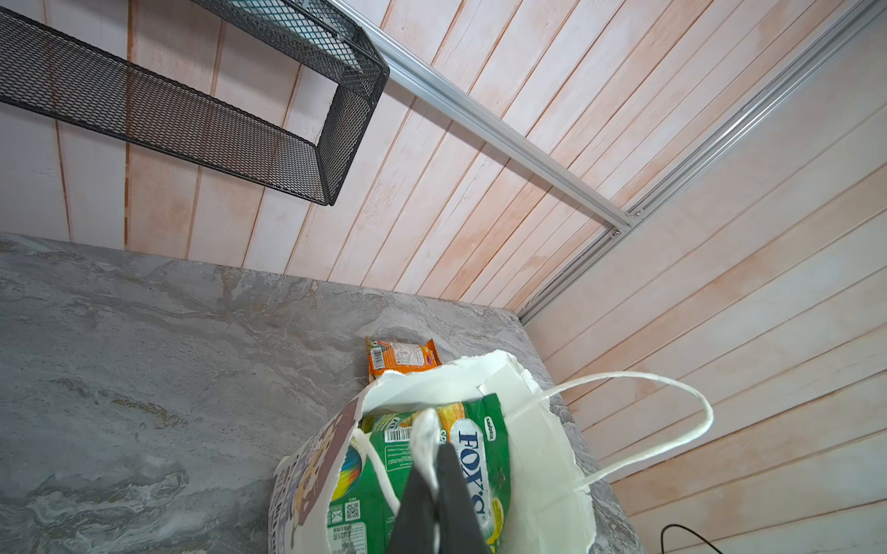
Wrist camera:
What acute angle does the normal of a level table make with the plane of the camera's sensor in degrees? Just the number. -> 31
